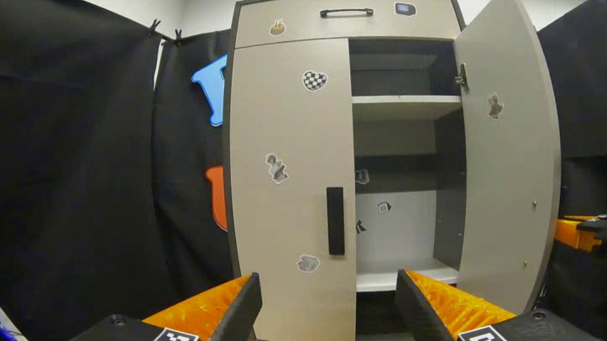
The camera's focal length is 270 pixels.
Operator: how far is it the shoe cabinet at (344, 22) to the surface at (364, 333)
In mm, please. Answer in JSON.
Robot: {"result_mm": 861}
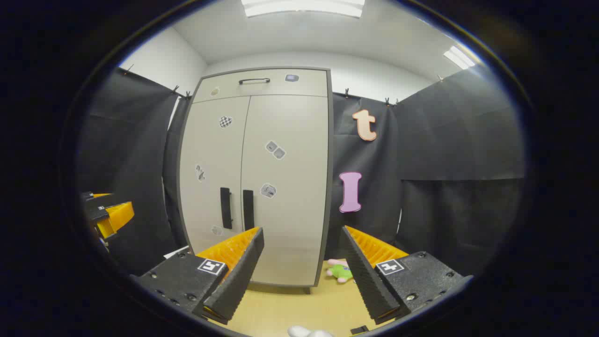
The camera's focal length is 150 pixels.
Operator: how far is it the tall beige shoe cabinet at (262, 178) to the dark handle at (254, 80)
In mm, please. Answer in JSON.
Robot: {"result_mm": 387}
